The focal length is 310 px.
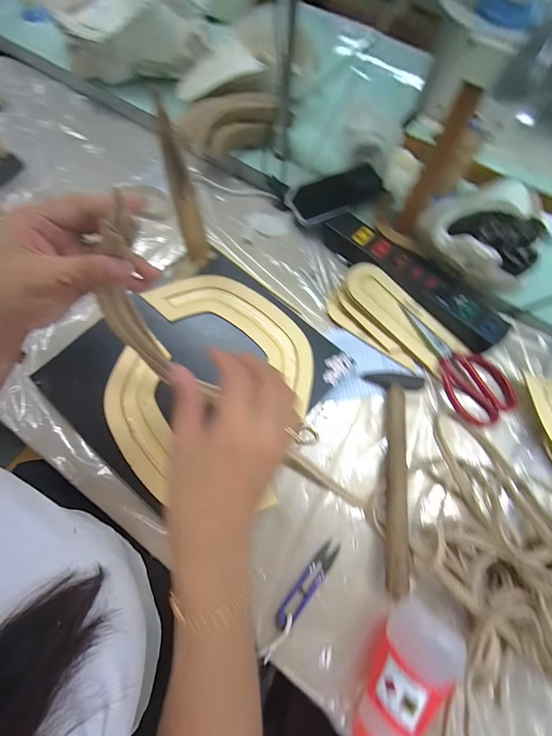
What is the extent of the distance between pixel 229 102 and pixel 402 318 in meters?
0.457

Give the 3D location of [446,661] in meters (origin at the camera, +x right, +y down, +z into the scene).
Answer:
(0.152, 0.260, 0.276)

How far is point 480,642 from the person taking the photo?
285 millimetres

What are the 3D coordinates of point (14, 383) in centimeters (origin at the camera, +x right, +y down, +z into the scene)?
(-34.6, 2.0, 41.0)

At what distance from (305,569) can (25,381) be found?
1.377 ft

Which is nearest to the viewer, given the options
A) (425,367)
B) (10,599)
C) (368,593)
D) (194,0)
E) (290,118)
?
(10,599)

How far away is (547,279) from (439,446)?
27.7 cm

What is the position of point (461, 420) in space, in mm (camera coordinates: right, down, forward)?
(248, 70, 414)

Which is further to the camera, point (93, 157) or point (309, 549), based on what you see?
point (93, 157)

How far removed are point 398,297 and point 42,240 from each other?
41.3cm

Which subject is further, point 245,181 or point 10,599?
point 245,181

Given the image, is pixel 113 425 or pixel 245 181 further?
pixel 245 181

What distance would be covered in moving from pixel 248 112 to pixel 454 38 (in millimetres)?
332

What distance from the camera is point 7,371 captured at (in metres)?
0.272

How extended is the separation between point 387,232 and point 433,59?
1.059 feet

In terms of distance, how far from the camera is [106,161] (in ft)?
1.947

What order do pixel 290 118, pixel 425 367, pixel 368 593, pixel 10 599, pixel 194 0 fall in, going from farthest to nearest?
pixel 194 0 > pixel 290 118 > pixel 425 367 > pixel 368 593 > pixel 10 599

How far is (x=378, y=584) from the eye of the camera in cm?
34.5

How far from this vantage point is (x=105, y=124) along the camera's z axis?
614mm

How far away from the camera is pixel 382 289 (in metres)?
0.447

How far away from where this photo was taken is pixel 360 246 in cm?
46.9

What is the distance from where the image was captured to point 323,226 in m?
0.493

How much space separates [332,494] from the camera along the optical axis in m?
0.376
